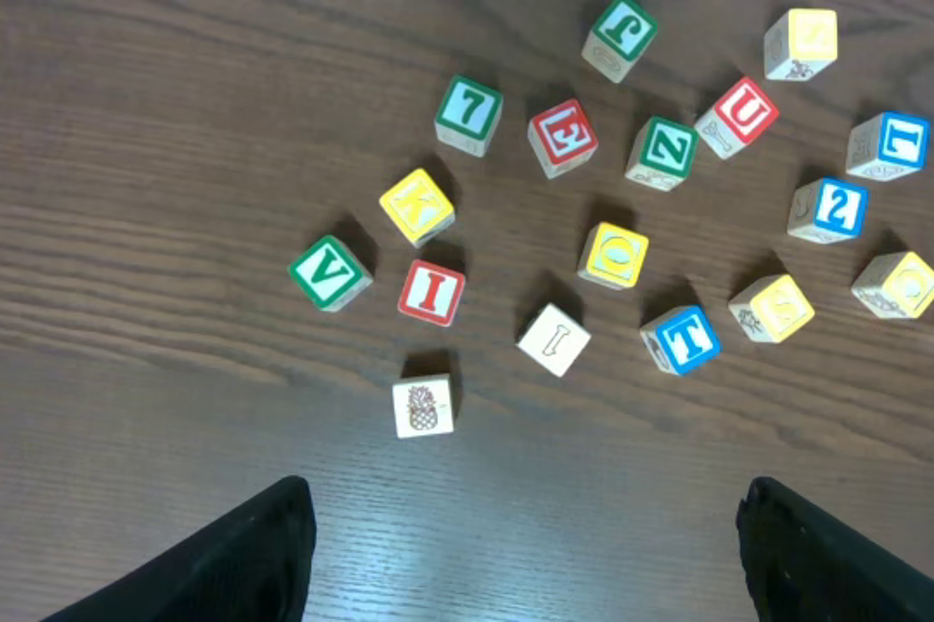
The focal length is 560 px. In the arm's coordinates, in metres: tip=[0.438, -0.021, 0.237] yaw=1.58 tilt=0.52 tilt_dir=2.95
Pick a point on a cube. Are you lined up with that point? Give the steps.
Cube: at (889, 139)
Spot straight below the gripper: (476, 389)
Error right in the picture ≈ 0.242 m
Error up in the picture ≈ 0.151 m
Picture right, in the arm's axes = (cos(yaw), sin(yaw)) = (cos(1.58), sin(1.58)) = (-0.009, 1.000)
Picture up, in the arm's axes = (-sin(yaw), cos(yaw)) = (-1.000, -0.009)
Move = error right × picture right + error up × picture up = 0.242 × (-0.009, 1.000) + 0.151 × (-1.000, -0.009) = (-0.153, 0.241) m
New position = tip + move = (0.438, -0.021) + (-0.153, 0.241) = (0.285, 0.220) m
Distance to move = √((-0.153)² + 0.241²) = 0.285 m
Lined up (within 0.02 m)? 0.285 ≥ 0.02, so no
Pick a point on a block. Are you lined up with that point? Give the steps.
Block: at (770, 308)
Spot straight below the gripper: (476, 389)
Error right in the picture ≈ 0.167 m
Error up in the picture ≈ 0.048 m
Picture right, in the arm's axes = (cos(yaw), sin(yaw)) = (cos(1.58), sin(1.58)) = (-0.009, 1.000)
Picture up, in the arm's axes = (-sin(yaw), cos(yaw)) = (-1.000, -0.009)
Move = error right × picture right + error up × picture up = 0.167 × (-0.009, 1.000) + 0.048 × (-1.000, -0.009) = (-0.050, 0.167) m
New position = tip + move = (0.438, -0.021) + (-0.050, 0.167) = (0.388, 0.146) m
Distance to move = √((-0.050)² + 0.167²) = 0.174 m
Lined up (within 0.02 m)? 0.174 ≥ 0.02, so no
